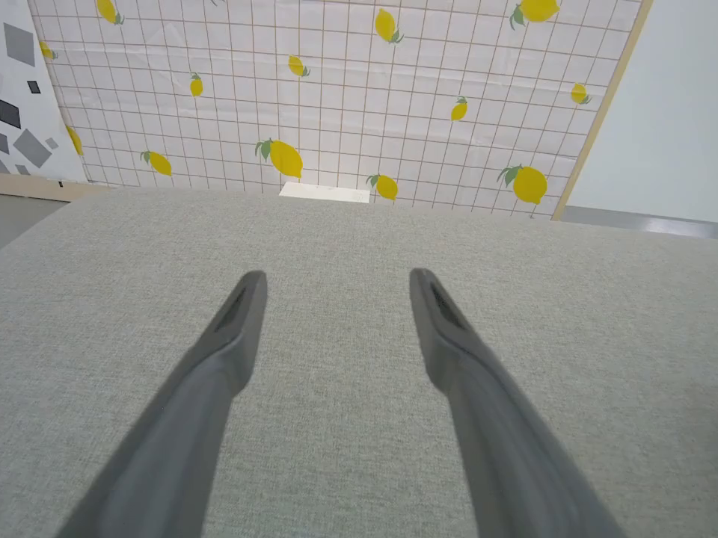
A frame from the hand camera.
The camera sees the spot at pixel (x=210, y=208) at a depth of 363 millimetres.
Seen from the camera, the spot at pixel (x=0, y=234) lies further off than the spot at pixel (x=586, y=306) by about 560 millimetres.
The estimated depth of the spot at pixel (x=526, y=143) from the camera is 822 millimetres.
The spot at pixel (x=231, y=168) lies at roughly 887 millimetres from the camera.
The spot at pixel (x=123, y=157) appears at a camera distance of 876 millimetres.
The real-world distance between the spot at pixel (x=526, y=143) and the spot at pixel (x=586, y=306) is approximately 649 millimetres.
